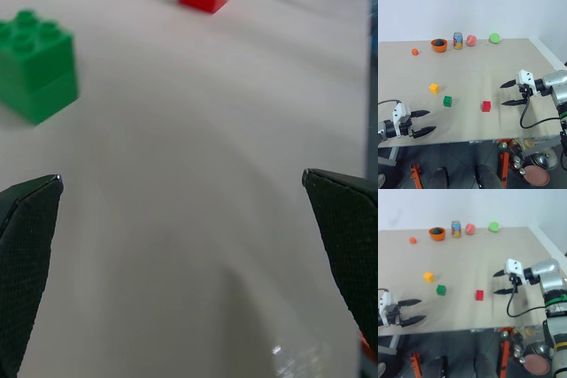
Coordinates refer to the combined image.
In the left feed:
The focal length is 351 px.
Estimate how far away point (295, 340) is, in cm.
12.2
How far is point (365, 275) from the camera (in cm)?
7.3
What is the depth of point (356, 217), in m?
0.078
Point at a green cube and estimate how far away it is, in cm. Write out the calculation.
Position in the image: (30, 73)
Endpoints: (17, 13), (49, 117)
Size in pixels = sqrt((49 - 17)^2 + (117 - 13)^2) = 109 px
Actual size: about 5.3 cm
Depth = focal length * actual size / size in pixels = 351 * 5.3 / 109 = 17.1 cm
